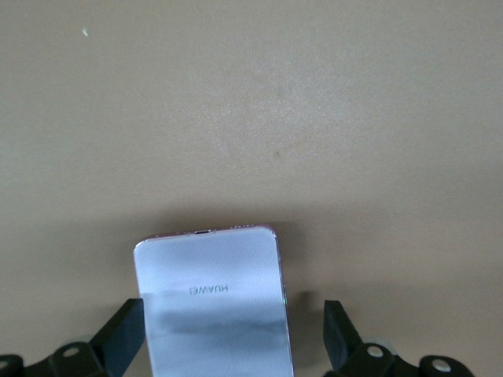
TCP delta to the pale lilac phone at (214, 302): left 1 cm, then up 1 cm, then back 1 cm
